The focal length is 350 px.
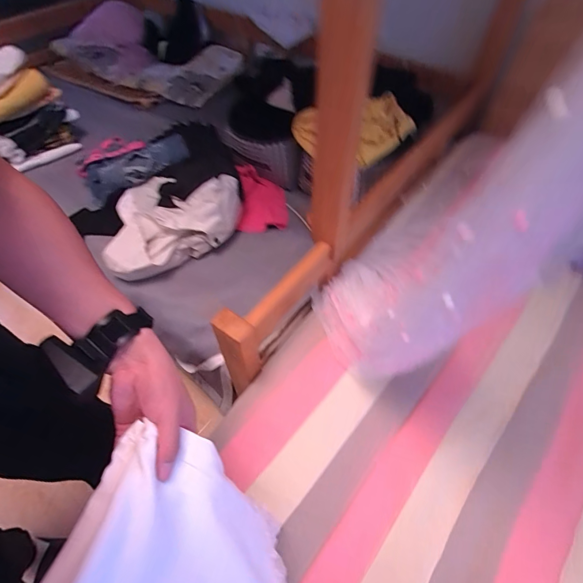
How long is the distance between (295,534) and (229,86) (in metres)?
1.494

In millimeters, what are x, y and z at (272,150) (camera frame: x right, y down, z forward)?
(-57, -418, 1043)

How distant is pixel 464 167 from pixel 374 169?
0.856 feet

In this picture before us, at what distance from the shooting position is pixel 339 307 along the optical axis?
2.610 feet

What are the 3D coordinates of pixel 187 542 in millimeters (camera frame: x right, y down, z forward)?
(-99, 237, 333)

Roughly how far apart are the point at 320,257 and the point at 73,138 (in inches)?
44.06

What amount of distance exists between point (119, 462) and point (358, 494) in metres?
0.463

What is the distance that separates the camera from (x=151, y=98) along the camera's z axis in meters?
1.429

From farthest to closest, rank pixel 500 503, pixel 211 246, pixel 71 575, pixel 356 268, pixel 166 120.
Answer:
pixel 166 120 → pixel 211 246 → pixel 356 268 → pixel 500 503 → pixel 71 575

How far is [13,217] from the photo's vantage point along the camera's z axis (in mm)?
333

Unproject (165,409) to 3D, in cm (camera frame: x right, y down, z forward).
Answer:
(-12.6, 11.8, 35.0)

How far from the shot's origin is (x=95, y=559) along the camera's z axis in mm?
285

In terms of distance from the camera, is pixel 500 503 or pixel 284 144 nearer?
pixel 500 503

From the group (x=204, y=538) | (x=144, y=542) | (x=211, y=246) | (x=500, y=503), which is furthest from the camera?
(x=211, y=246)

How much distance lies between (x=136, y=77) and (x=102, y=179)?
68.1 cm

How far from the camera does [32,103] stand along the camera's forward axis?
115.4 centimetres

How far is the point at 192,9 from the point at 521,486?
80.30 inches

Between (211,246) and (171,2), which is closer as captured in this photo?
(211,246)

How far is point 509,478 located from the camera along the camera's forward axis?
2.033ft

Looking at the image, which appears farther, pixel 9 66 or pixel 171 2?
pixel 171 2

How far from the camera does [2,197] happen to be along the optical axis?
0.325 meters

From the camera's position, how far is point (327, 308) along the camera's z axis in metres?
0.797

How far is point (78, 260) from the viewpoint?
364 millimetres
